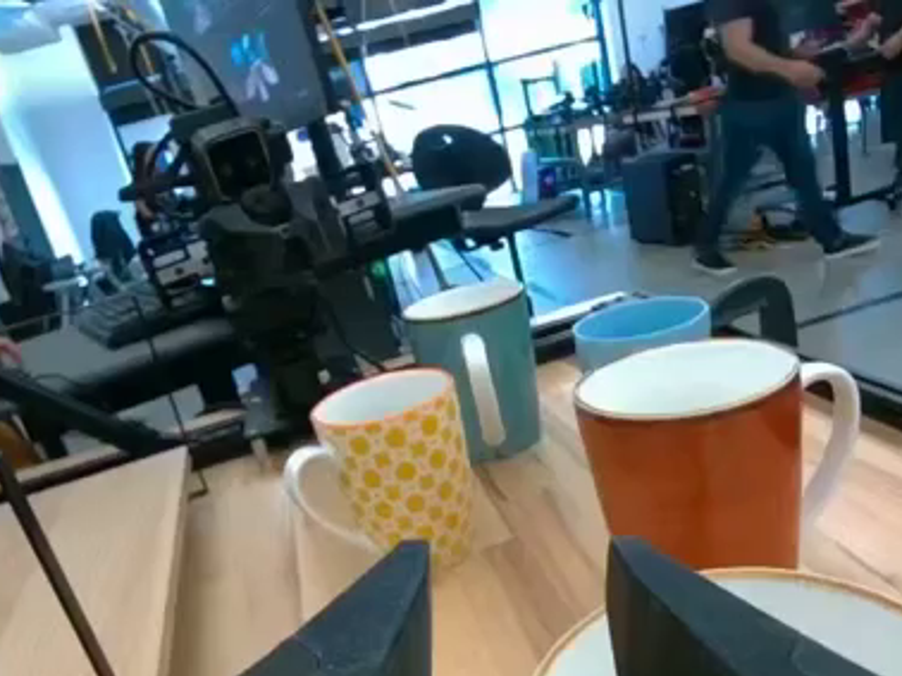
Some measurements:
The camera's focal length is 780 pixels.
Q: Which edge of the image, right or left, is the gripper closer to than the reddish-brown mug at 690,409 is?
A: left
Q: If the reddish-brown mug at 690,409 tows the blue mug at 468,323 behind it, which way is the pair heading in the image, left or right?
A: right
Q: Subtracting the camera distance of the reddish-brown mug at 690,409 from that of the blue mug at 468,323, is the result negative or positive?
A: positive
